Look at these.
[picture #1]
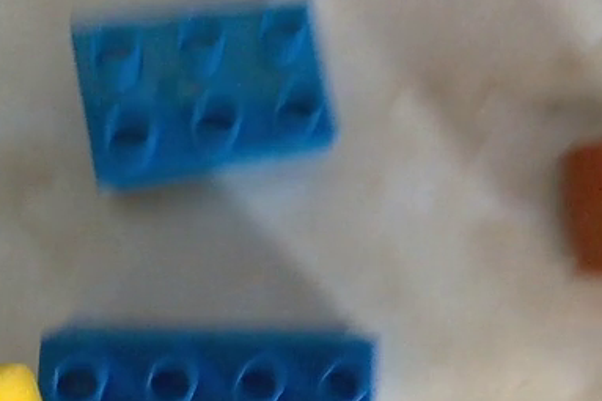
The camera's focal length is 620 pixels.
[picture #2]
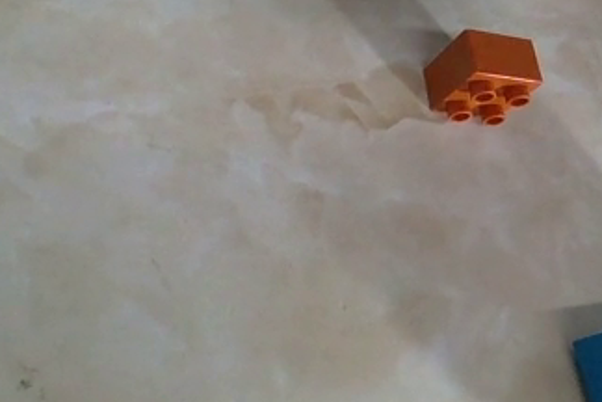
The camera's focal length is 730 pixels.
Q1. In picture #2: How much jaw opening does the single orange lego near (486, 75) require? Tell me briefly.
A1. Just about 1.8 in.

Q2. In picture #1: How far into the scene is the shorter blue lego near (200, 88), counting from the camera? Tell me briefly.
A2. Estimated at 4.7 in.

